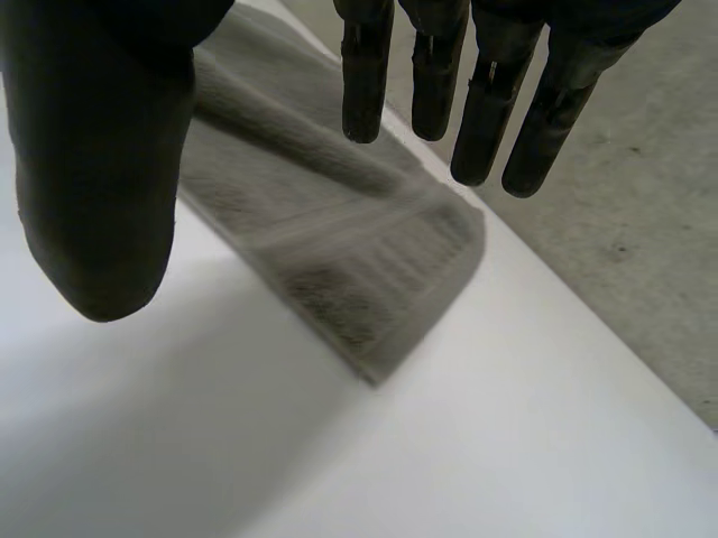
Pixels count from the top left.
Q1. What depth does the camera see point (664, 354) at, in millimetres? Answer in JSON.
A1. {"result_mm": 525}

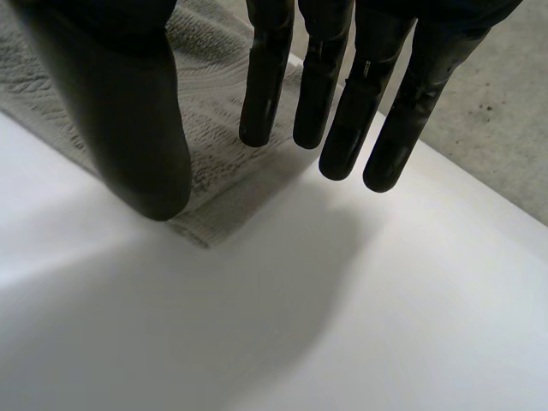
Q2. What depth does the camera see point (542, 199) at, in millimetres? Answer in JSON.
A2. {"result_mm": 416}

